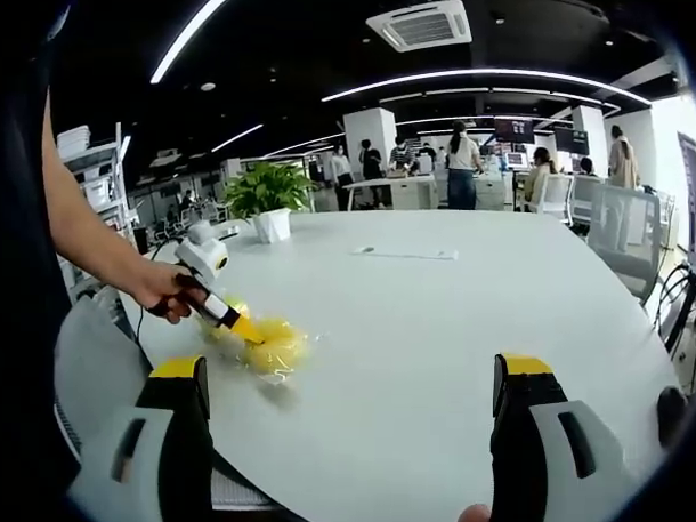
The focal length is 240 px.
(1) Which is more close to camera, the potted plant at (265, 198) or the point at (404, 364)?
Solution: the point at (404, 364)
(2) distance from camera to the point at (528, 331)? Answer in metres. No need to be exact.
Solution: 0.27 m
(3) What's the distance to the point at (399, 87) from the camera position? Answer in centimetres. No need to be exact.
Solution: 376 cm
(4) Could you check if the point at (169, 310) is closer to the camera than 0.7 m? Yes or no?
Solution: yes
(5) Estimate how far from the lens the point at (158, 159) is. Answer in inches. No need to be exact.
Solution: 157 in
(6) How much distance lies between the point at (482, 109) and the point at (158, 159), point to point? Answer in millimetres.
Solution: 7771 mm
